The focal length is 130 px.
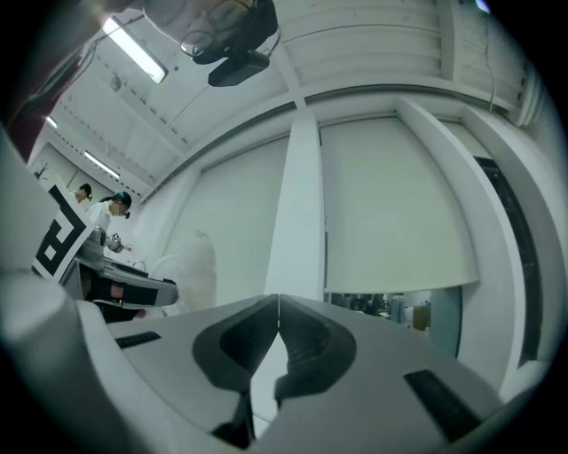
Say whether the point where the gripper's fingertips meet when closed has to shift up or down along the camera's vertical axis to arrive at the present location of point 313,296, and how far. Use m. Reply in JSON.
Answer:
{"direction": "down", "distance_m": 0.178}

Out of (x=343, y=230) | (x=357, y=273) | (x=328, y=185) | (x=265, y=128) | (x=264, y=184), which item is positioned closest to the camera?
(x=357, y=273)

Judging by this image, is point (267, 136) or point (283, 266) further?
point (267, 136)

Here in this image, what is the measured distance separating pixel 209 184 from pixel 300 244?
1472 millimetres

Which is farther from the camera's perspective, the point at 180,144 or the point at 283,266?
the point at 180,144

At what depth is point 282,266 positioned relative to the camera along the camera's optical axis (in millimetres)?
510

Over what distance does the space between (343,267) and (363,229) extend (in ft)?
0.667

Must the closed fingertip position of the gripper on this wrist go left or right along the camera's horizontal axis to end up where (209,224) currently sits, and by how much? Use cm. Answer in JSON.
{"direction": "left", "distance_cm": 62.7}

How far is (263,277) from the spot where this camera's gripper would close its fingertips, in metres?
0.638

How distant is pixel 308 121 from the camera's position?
3.125 feet

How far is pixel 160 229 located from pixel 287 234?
63.39 inches

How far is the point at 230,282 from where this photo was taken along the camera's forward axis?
0.766 m

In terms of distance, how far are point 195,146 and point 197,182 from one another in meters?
0.514

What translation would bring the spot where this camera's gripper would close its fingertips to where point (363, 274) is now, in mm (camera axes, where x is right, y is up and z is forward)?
(349, -142, 385)

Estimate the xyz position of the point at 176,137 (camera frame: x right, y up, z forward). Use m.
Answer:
(-1.591, 1.366, 1.501)

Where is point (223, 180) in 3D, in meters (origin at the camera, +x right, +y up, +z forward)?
(-0.642, 0.525, 1.381)

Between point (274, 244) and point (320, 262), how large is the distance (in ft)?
0.668

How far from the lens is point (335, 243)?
0.605 meters

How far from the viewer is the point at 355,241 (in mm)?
567

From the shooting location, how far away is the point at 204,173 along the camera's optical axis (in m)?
1.780

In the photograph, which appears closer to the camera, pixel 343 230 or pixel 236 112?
pixel 343 230

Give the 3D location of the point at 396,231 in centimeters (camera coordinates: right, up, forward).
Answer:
(51.8, -1.9, 49.7)

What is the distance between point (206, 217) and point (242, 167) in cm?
63.9

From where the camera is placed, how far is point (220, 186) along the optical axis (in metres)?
1.338

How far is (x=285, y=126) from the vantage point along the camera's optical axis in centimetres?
118.1

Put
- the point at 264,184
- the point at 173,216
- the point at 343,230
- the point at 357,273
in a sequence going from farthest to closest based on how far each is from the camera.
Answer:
the point at 173,216, the point at 264,184, the point at 343,230, the point at 357,273

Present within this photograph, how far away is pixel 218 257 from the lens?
0.898 metres
